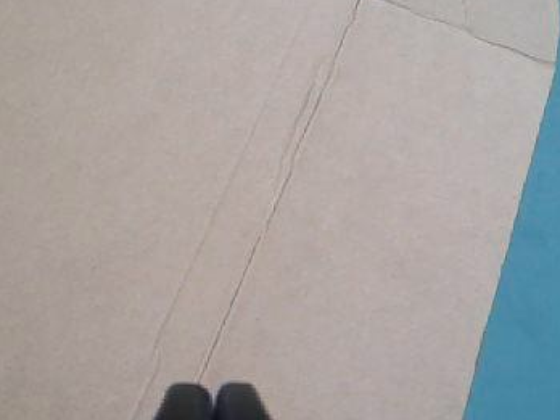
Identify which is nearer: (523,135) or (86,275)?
(86,275)

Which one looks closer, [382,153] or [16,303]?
[16,303]

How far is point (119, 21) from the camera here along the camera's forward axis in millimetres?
363

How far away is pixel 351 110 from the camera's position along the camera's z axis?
368 millimetres

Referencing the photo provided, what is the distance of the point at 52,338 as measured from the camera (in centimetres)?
29.3

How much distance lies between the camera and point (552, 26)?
416 mm

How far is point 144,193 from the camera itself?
32.8 cm

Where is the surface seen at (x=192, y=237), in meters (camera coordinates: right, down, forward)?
(-0.036, 0.011, 0.324)

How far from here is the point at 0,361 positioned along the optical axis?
11.23 inches

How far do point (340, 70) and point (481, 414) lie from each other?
16.4cm

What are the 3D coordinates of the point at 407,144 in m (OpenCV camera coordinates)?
(0.057, -0.030, 0.366)

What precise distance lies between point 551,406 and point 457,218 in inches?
3.34

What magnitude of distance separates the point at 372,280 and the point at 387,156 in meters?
0.061

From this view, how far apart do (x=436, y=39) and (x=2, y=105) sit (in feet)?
0.680

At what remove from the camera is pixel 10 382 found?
11.14 inches

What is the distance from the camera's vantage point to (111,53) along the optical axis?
35.5cm

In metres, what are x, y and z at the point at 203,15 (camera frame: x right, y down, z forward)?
(-0.036, -0.091, 0.375)

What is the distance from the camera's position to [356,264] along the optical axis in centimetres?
33.4

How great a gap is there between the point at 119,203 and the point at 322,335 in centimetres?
9.8

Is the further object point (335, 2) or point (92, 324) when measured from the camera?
point (335, 2)

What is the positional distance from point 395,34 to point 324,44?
0.036 meters
